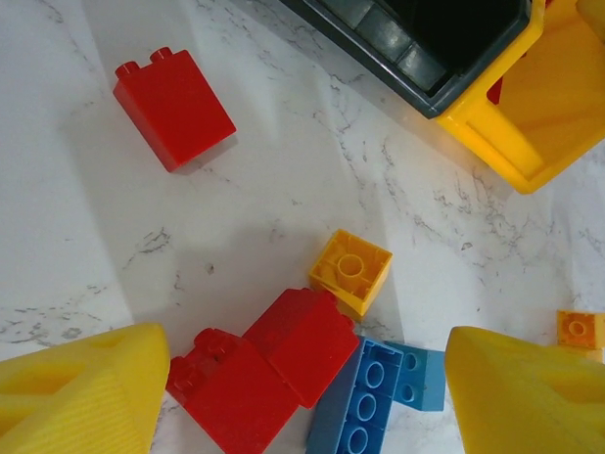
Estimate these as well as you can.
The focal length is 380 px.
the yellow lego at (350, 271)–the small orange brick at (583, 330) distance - 29.0 cm
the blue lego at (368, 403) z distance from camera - 19.3 cm
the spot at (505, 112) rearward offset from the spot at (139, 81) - 15.9 cm
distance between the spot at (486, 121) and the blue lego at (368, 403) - 18.1 cm
